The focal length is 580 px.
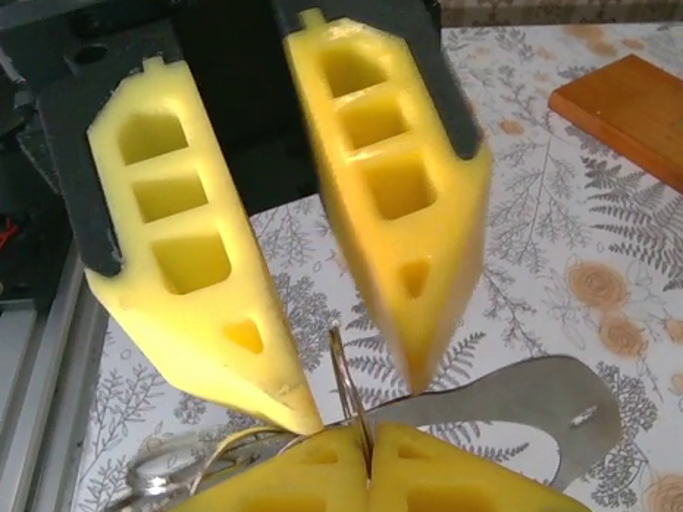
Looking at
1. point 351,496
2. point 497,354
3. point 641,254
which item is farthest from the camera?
point 641,254

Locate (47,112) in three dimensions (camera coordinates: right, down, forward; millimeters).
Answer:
(-52, -25, 102)

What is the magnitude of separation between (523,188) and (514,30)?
0.259 meters

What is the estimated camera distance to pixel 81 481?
0.300 meters

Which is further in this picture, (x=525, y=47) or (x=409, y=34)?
(x=525, y=47)

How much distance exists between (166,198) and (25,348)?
0.310 metres

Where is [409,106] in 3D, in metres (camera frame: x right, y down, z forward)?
(0.012, -0.026, 0.098)

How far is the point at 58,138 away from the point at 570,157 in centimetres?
44.7

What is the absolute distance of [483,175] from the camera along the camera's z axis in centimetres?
9.5

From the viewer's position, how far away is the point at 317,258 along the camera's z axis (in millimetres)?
398

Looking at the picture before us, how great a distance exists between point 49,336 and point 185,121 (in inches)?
12.22

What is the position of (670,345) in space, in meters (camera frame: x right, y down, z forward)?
(0.206, 0.056, 0.353)

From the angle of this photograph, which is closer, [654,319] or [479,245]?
[479,245]

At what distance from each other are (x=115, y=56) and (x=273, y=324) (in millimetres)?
61

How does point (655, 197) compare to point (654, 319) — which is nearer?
point (654, 319)

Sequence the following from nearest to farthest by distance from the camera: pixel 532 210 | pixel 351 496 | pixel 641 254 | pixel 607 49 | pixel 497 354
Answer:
pixel 351 496 < pixel 497 354 < pixel 641 254 < pixel 532 210 < pixel 607 49

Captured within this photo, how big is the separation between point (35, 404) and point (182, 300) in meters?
0.295

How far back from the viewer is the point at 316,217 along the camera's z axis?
16.67 inches

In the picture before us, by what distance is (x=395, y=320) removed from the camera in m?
0.087

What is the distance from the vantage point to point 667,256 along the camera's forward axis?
40.0 cm

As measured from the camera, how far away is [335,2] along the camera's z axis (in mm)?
107

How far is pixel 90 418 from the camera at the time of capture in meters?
0.323

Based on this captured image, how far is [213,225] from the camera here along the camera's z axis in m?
0.092
